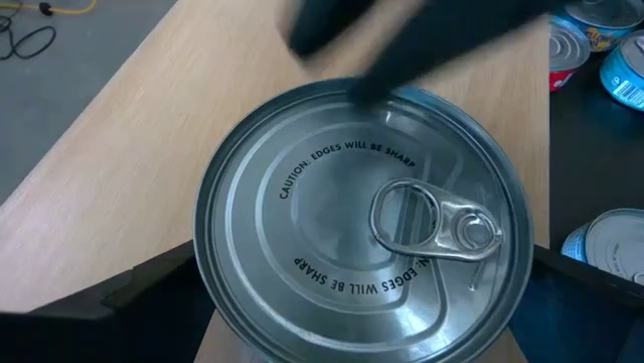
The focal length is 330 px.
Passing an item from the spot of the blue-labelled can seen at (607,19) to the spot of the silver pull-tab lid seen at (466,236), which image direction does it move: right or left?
left

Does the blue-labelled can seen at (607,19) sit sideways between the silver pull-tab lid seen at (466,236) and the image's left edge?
no

